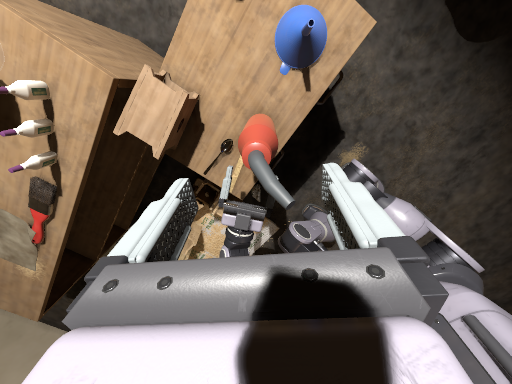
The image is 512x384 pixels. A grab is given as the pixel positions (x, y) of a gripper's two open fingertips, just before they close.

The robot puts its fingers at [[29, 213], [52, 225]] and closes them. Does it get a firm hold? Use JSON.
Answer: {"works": true}

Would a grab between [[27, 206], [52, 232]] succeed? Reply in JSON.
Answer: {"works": true}

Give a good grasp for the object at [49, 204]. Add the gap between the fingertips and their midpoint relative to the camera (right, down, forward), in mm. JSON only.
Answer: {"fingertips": [[25, 193], [59, 210]], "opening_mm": 82, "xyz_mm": [-543, 25, 526]}

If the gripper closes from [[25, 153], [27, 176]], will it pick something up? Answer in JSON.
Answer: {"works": true}

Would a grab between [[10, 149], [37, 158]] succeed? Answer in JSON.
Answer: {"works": false, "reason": "misses"}

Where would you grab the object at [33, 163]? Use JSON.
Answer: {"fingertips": [[24, 155], [32, 175]]}

